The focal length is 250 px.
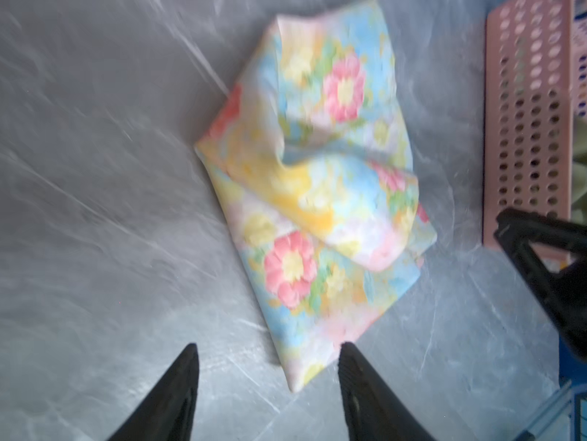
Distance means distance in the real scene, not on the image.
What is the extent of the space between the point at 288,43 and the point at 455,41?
0.893 ft

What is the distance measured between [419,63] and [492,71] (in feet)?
0.477

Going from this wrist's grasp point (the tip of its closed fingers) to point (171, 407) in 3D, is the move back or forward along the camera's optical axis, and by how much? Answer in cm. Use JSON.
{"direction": "back", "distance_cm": 3.2}

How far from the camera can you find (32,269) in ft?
0.405

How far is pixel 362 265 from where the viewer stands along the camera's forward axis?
20.9 centimetres

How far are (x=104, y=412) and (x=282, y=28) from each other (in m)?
0.270

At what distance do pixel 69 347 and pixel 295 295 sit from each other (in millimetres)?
141

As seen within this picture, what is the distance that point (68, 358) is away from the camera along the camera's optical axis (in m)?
0.133

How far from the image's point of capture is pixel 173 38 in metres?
0.158

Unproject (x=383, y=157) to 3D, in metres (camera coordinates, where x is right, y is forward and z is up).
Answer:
(0.088, 0.254, 0.059)

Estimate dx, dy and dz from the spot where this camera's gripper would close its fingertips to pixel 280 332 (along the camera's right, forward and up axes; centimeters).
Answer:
(0.0, 8.5, -2.6)

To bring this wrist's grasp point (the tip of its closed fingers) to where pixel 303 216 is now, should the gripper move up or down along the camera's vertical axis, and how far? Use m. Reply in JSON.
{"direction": "up", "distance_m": 0.052}

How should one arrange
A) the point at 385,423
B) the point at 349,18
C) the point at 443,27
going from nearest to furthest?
the point at 385,423
the point at 349,18
the point at 443,27

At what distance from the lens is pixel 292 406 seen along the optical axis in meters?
0.217

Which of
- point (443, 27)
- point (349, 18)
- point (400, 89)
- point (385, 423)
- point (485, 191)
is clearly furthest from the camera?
point (485, 191)

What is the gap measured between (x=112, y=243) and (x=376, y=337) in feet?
0.840

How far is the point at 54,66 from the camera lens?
12.6 centimetres

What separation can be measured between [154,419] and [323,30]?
0.787ft

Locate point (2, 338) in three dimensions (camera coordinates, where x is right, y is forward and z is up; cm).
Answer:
(-15.5, 11.8, -5.9)

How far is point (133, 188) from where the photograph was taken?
5.84 inches

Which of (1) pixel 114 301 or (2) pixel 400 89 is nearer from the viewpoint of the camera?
(1) pixel 114 301

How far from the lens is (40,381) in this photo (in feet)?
0.417

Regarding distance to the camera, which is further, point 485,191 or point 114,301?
point 485,191

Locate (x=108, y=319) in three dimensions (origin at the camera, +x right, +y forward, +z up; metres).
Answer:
(-0.115, 0.143, -0.058)

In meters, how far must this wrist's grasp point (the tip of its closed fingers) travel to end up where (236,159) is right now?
0.098

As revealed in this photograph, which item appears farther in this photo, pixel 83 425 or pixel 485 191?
pixel 485 191

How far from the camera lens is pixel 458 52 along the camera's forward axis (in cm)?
33.9
